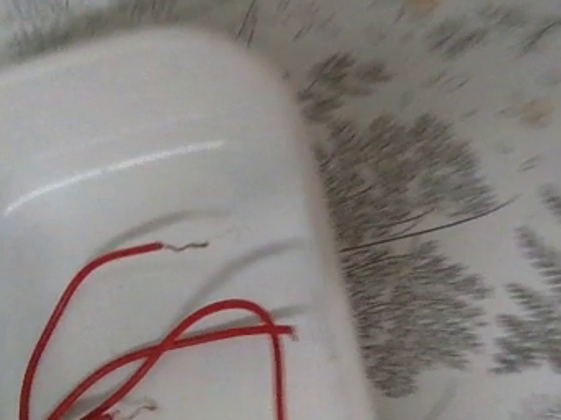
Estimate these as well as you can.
From this vantage point, how far off is point (512, 342)? Reply in plain English.
It's roughly 8.6 in from the lens.
Depth estimate for point (519, 234), please. Reply in plain English.
Roughly 9.0 in from the viewpoint.
How far does the camera sit from point (394, 319)? Reply in plain English.
Roughly 9.0 in.
Point (208, 218) — depth? Reply in plain English.
9.9 in from the camera.
Point (148, 182) is how far from point (512, 342)? Reply in plain English.
Straight line: 6.0 in.
Work out how far point (113, 270) is from the camera's viewpoint. Reply in plain English.
It's about 10.0 in away.
Give me the range from the camera to point (498, 53). Reply in plain English.
Maybe 9.8 in.
